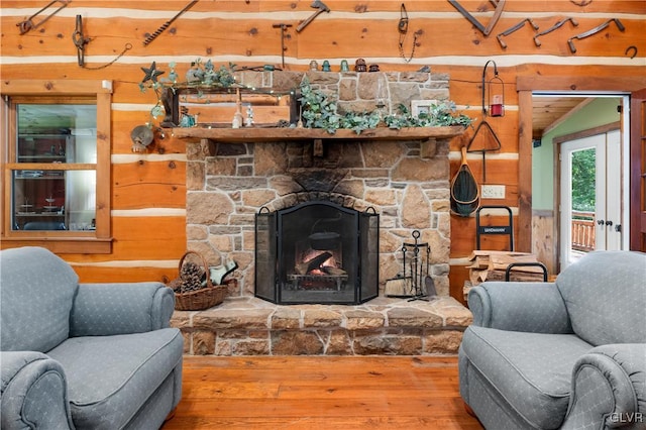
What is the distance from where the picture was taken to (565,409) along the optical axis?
1.34 m

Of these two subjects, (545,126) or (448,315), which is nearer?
(448,315)

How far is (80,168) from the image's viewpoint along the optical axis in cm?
344

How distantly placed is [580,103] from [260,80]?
4355mm

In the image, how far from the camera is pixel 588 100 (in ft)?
16.4

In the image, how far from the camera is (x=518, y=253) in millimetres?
3117

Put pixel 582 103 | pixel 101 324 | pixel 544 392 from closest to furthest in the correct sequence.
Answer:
pixel 544 392, pixel 101 324, pixel 582 103

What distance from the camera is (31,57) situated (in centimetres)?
346

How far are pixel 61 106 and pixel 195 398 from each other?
9.65 feet

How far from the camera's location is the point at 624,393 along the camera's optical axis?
1102 millimetres

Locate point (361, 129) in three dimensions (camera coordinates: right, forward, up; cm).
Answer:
(30, 296, 65)

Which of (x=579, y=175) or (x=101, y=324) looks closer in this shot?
(x=101, y=324)

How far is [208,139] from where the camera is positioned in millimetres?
3117

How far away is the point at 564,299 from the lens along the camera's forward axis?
2.03m

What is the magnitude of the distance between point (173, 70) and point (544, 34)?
10.7 ft

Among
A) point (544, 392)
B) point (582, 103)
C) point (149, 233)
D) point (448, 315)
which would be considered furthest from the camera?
point (582, 103)

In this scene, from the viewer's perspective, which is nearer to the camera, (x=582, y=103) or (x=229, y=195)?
(x=229, y=195)

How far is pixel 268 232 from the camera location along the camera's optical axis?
3.21 m

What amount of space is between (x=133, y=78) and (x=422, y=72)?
2.51 meters

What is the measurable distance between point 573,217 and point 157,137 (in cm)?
553

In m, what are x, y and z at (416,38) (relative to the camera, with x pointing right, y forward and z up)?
(0.82, 3.44, 1.56)

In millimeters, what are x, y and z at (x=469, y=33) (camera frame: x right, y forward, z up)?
(1298, 3439, 1602)

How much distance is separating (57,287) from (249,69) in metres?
2.22
